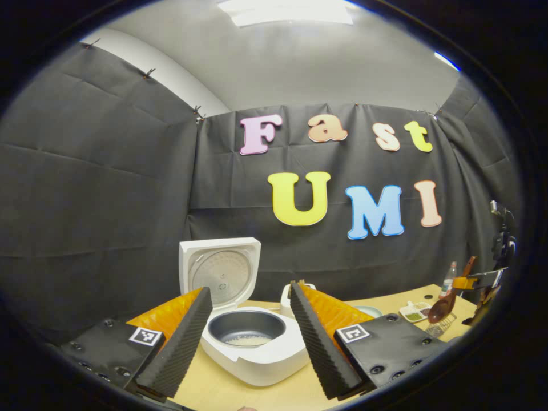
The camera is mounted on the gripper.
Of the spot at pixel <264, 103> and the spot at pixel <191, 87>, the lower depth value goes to the spot at pixel <191, 87>.
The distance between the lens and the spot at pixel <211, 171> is 1.181 m.
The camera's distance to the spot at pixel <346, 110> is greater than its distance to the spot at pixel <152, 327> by 1.016 m.
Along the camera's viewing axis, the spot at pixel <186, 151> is 1.174 m out.
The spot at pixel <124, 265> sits 0.609 m from the camera.
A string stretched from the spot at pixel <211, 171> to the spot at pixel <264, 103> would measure 2.246 m.
